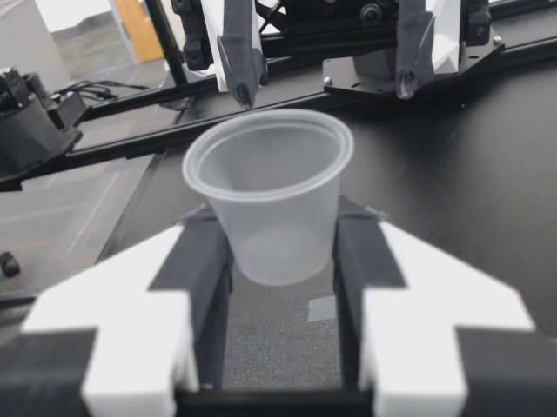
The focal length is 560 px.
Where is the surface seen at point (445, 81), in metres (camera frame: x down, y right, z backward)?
(-0.141, 0.175, -0.573)

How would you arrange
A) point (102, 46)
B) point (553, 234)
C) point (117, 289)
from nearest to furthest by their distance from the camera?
1. point (117, 289)
2. point (553, 234)
3. point (102, 46)

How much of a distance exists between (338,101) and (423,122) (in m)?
0.117

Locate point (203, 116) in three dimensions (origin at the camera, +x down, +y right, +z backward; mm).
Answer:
(-128, -93, -709)

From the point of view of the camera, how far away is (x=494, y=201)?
382 millimetres

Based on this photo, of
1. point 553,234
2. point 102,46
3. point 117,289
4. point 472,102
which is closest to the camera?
point 117,289

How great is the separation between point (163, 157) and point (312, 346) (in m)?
0.380

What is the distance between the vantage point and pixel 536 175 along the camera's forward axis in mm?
395

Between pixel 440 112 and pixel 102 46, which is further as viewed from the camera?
pixel 102 46

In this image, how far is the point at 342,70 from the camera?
0.637 metres

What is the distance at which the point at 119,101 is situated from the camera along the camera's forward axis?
0.806 meters

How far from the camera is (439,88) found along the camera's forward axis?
57.9cm

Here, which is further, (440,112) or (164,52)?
(164,52)

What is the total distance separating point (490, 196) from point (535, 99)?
0.540ft

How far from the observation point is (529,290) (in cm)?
30.4

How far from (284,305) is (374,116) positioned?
283 millimetres

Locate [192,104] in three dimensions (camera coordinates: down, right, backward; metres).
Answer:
(-0.155, -0.115, -0.765)

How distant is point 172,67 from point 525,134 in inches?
19.57

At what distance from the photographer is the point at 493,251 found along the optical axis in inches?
13.37

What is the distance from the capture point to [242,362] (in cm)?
31.9

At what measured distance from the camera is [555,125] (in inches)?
17.64

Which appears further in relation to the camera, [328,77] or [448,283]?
[328,77]

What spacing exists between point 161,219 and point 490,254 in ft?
0.942
